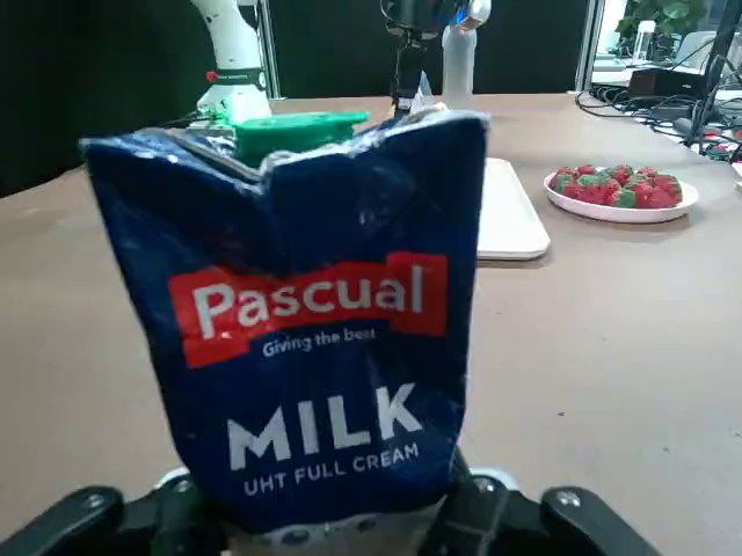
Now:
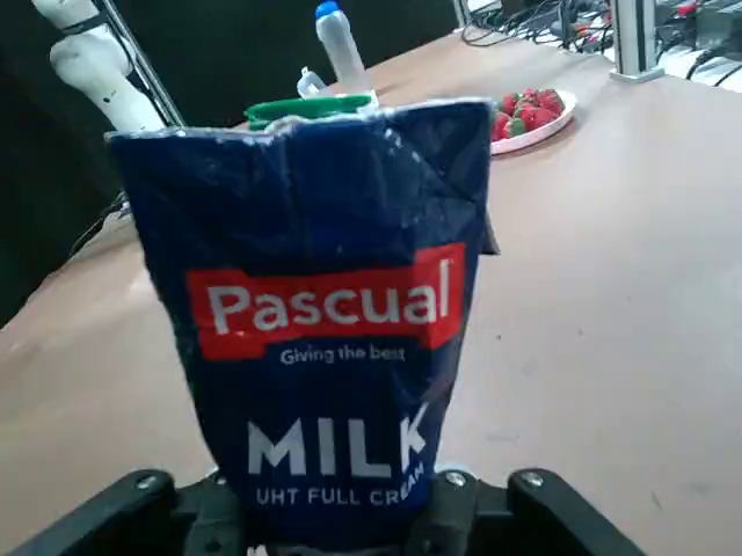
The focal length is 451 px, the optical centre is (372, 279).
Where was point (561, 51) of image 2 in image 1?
[682, 147]
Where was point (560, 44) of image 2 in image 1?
[682, 141]
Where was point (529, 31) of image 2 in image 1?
[648, 118]
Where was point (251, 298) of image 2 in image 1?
moved
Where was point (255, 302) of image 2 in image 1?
moved
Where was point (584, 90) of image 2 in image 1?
[704, 192]
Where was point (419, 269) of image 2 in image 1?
moved
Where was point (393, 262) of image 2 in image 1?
moved
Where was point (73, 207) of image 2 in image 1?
[143, 108]
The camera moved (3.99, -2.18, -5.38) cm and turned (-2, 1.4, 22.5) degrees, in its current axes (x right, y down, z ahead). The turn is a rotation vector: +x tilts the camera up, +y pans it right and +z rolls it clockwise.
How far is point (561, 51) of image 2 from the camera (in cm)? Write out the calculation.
Match in image 1: (682, 147)
Lens distortion: small
With the camera's turn undone = (682, 147) rotated by (2, -1.4, -22.5) degrees = (594, 25)
Disparity in x = 594 - 561 = 33 px
Pixels from centre = 594 - 372 = 222 px
Depth = (focal length * move right - pixels from centre * move ahead) / disparity = (451 * 3.99 - 222 * (-5.38)) / 33 = (1799.49 - (-1194.36)) / 33 = 2993.85 / 33 = 90.7 cm
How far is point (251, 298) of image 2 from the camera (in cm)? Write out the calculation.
Match in image 1: it moved, so can't triangulate
Depth: about 7.6 cm
